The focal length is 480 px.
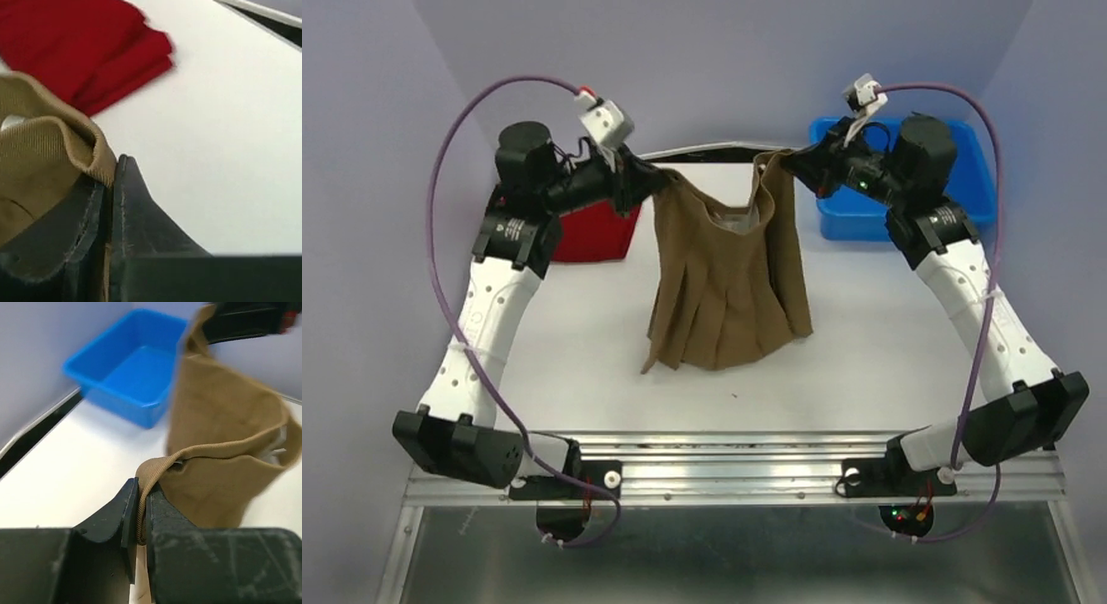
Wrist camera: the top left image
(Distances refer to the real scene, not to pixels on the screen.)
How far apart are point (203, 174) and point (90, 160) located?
1.562ft

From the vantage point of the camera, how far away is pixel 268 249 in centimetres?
53.7

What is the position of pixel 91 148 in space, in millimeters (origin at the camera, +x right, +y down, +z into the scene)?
(-17, -1, 134)

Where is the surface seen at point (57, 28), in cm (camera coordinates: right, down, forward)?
(-14.5, -19.1, 71.9)

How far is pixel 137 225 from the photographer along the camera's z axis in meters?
0.092

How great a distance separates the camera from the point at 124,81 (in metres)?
0.661

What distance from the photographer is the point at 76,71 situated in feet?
2.166

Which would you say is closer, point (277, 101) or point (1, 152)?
point (1, 152)

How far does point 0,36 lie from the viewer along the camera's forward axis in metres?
0.742

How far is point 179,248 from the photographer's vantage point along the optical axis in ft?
0.265

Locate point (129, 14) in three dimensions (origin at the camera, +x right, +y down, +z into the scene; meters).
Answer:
(-0.032, -0.207, 0.707)

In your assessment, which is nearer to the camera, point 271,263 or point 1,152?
point 271,263

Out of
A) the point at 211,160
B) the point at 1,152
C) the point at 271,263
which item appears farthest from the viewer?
the point at 211,160

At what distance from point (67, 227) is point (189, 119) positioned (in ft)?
1.828

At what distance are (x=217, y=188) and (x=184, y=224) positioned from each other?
0.198ft

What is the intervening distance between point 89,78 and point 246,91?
0.715ft

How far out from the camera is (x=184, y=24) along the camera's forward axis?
739 millimetres

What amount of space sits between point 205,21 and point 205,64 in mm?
89

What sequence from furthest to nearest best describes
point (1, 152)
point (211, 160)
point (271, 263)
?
point (211, 160)
point (1, 152)
point (271, 263)

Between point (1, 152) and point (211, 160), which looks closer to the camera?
point (1, 152)

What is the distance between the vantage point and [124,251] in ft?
0.261

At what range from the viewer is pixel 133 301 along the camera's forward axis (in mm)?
33
